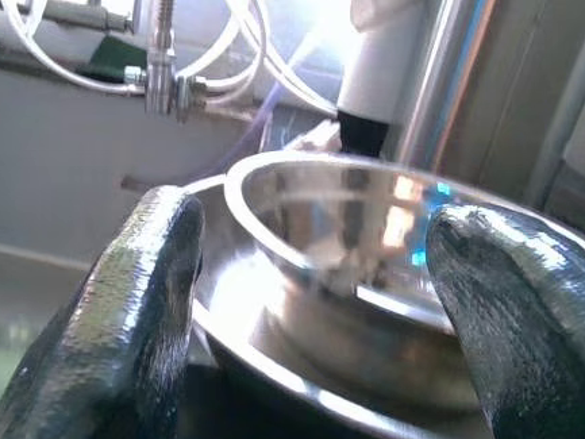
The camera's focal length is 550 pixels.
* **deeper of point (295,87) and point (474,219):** point (295,87)
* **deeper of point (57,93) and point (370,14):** point (57,93)
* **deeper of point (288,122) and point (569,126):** point (288,122)
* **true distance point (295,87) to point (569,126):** 265 millimetres
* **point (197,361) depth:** 179 millimetres
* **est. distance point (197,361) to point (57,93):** 488 millimetres
